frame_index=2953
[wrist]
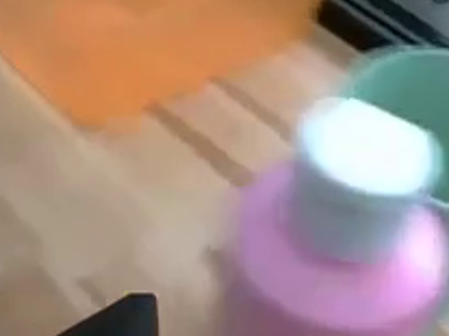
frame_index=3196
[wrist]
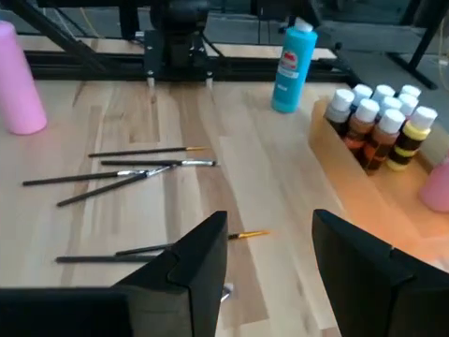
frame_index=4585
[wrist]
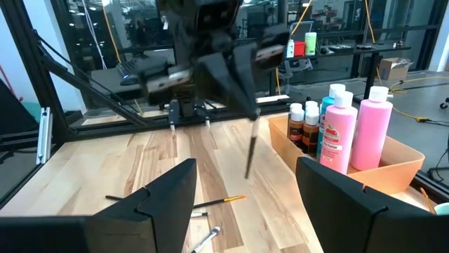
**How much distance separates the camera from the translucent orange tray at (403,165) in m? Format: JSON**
{"answer_m": 0.355}

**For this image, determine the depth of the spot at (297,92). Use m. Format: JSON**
{"answer_m": 3.649}

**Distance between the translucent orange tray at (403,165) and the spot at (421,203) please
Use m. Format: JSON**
{"answer_m": 0.073}

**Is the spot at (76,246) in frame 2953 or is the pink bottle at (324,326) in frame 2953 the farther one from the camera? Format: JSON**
{"answer": "spot at (76,246) in frame 2953"}

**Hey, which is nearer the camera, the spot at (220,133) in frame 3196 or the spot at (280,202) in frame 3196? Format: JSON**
{"answer": "spot at (280,202) in frame 3196"}

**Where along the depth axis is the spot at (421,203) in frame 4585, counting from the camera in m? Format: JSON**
{"answer_m": 0.365}

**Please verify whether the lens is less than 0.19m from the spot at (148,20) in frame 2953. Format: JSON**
{"answer": false}

